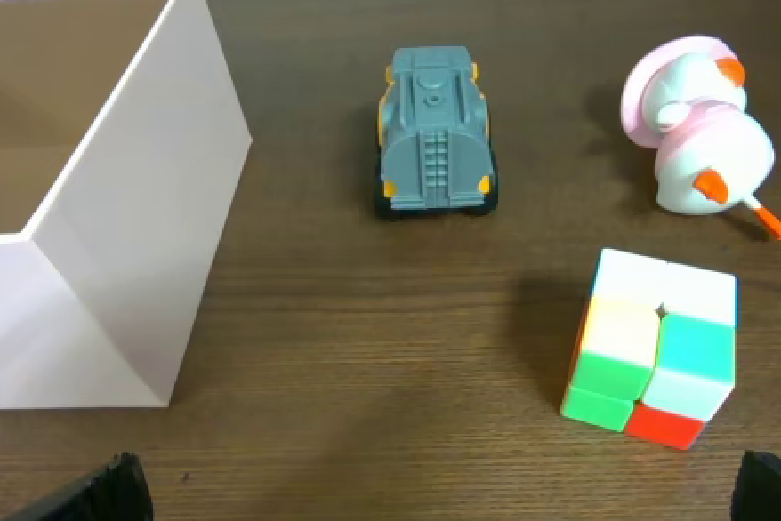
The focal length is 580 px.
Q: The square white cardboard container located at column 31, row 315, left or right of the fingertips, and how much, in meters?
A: Around 0.131 meters to the left.
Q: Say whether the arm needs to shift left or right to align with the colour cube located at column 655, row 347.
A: I'd say right.
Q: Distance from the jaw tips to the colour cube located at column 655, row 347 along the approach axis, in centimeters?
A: 9.5 centimeters.
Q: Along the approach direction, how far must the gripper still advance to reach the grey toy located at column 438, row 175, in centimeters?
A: Roughly 19.1 centimeters.
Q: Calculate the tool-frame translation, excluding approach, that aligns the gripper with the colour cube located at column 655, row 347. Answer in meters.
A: You'd move 0.076 meters to the right and 0.031 meters down.
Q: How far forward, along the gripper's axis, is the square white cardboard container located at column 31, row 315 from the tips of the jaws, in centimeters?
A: 9.3 centimeters in the pointing direction.
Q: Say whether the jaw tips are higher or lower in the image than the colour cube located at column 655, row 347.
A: In the image, the jaw tips appear lower than the colour cube located at column 655, row 347.
